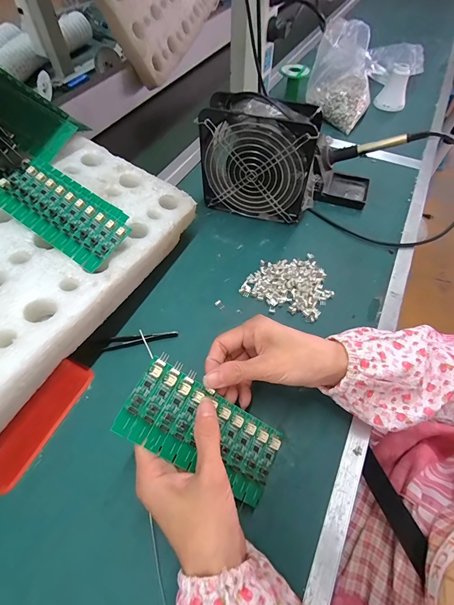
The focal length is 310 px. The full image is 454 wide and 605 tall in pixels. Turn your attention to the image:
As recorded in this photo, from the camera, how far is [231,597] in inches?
7.50

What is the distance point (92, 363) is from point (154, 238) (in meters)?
0.158

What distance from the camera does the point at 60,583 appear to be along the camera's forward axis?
9.59 inches

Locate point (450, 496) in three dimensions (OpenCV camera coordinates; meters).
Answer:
(0.252, 0.219, 0.348)

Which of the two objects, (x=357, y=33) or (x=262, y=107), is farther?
(x=357, y=33)

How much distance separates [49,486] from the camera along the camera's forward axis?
0.916 feet

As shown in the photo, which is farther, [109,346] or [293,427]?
[109,346]

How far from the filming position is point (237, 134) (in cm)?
38.6

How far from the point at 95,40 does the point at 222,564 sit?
1182 mm

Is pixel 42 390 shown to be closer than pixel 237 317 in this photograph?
Yes

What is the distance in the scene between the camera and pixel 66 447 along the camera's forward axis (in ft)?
0.982

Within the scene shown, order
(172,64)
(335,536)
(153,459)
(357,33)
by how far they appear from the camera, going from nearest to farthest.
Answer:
(153,459)
(335,536)
(357,33)
(172,64)

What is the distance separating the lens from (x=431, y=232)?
63.07 inches

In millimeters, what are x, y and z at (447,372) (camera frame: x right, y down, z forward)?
(198, 63, 277)

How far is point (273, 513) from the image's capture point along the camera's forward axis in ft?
0.894

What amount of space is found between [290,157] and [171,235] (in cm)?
17.9

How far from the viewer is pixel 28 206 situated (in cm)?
32.5

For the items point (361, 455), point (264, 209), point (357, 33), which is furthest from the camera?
point (357, 33)

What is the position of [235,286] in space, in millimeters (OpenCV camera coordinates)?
(12, -21, 408)

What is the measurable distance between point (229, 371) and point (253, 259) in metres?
0.213

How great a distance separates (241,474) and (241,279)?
234mm

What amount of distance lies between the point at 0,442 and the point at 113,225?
8.85 inches

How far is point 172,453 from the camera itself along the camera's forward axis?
244 mm
